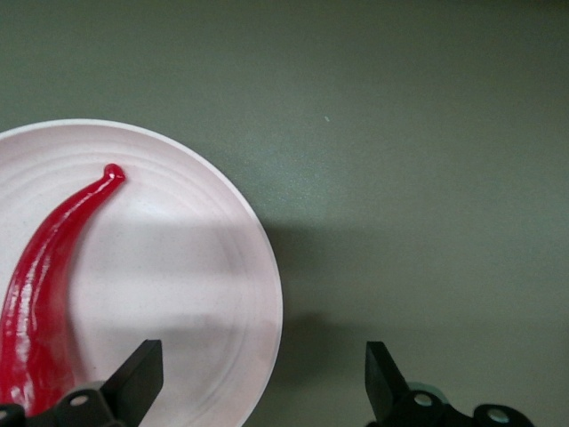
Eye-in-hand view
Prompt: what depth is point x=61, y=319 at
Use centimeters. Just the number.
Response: 18

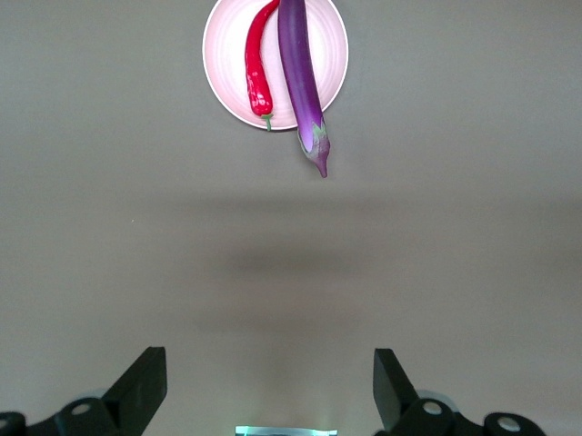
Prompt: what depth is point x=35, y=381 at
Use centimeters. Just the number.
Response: 63

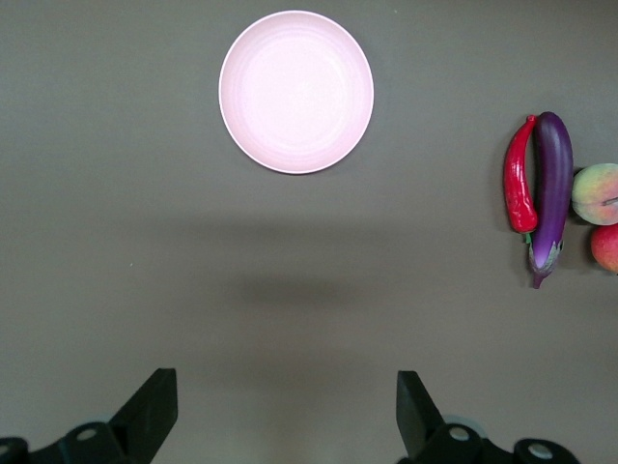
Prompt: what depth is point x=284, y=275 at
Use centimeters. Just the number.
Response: 54

